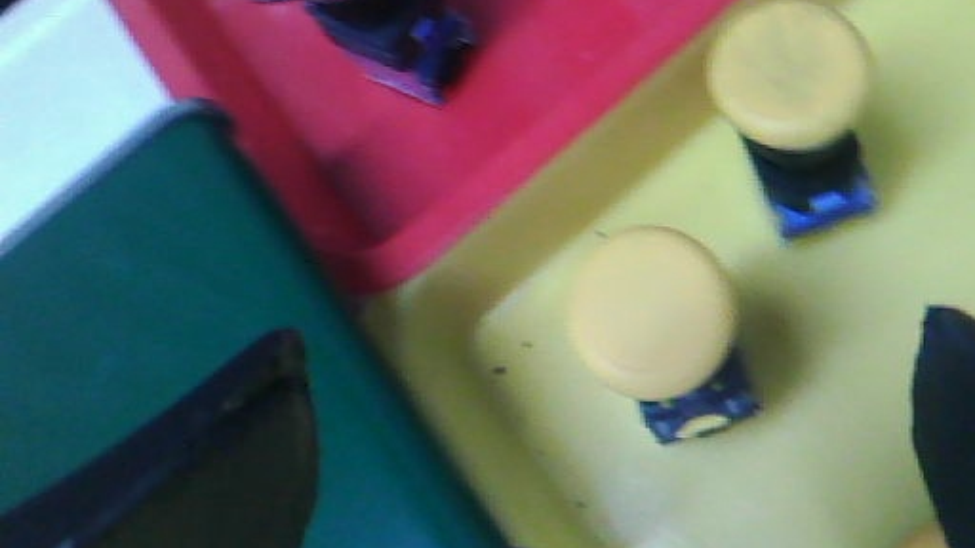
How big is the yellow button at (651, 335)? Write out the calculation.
Physical size ~ 3.7 cm
Edge pixels: (651, 227), (651, 398)
Size in the image = 398 - 227 = 171 px
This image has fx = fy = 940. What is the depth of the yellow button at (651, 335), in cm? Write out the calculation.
Distance from the camera = focal length * physical size / size in the image = 940 * 3.7 / 171 = 20.3 cm
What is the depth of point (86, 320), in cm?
24.4
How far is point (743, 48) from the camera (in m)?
0.23
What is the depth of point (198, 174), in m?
0.26
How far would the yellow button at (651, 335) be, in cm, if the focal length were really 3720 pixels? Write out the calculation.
Distance from the camera = focal length * physical size / size in the image = 3720 * 3.7 / 171 = 80.5 cm
